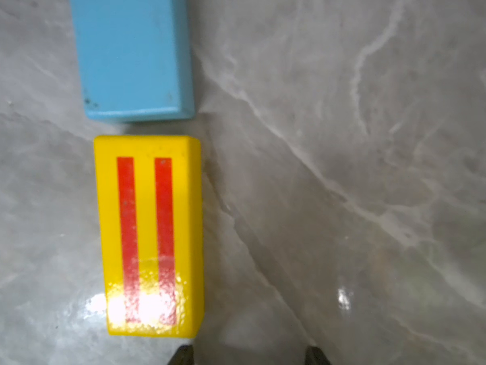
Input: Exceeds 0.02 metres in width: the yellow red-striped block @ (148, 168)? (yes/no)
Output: yes
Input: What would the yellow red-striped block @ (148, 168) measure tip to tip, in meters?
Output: 0.058 metres
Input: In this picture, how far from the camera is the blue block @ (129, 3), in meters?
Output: 0.073 metres
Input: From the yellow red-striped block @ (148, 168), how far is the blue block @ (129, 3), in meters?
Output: 0.041 metres
